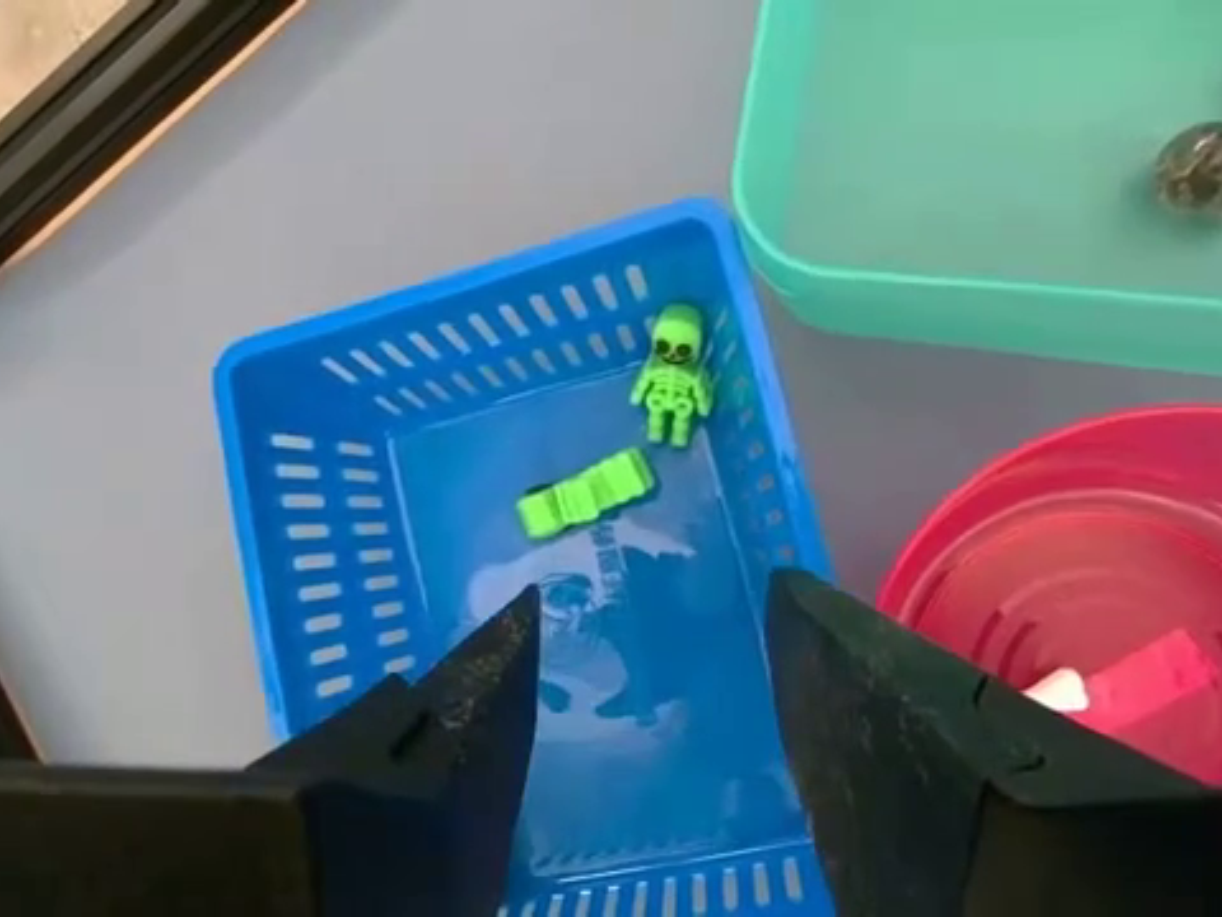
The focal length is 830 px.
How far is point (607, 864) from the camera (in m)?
0.203
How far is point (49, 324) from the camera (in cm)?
25.5
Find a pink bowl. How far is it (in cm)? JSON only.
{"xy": [1157, 531], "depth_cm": 18.1}
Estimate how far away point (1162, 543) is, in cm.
18.1
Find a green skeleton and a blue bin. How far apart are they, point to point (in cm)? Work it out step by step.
Green skeleton: pixel (670, 385), depth ~ 19.0 cm
Blue bin: pixel (434, 398), depth ~ 21.3 cm
Difference in the image plane ~ 5.8 cm
Depth difference = 21.3 - 19.0 = 2.3 cm
Total distance = sqrt(difference in the image plane**2 + depth difference**2) = sqrt(5.8**2 + 2.3**2) = 6.2 cm
